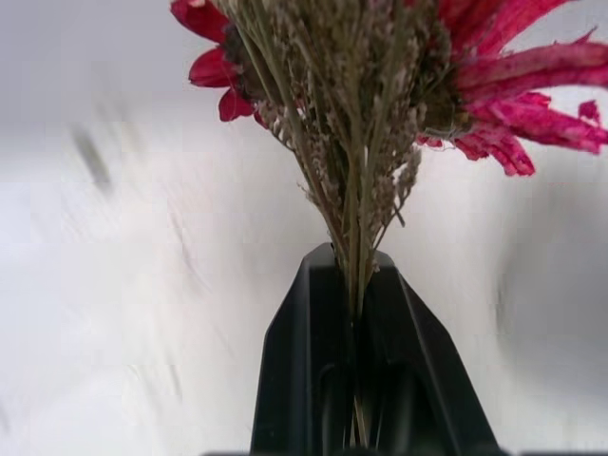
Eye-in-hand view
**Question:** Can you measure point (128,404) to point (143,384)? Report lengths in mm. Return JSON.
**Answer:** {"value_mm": 11}

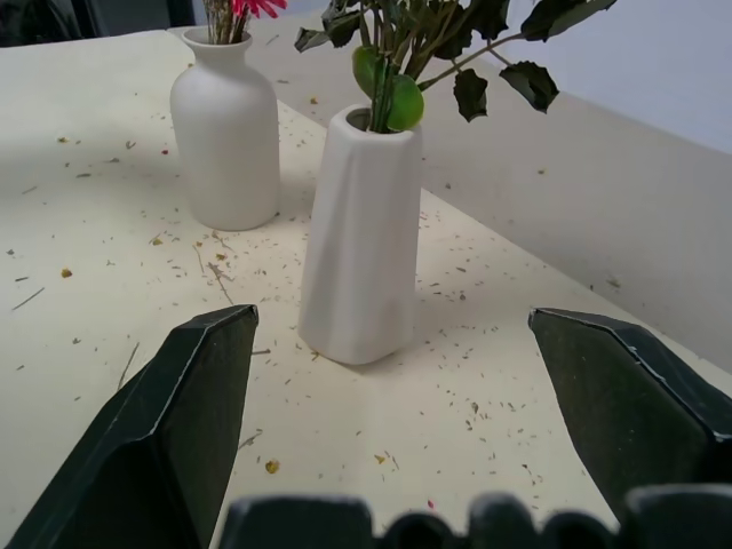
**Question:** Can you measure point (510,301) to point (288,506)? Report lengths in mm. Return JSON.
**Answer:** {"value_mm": 319}

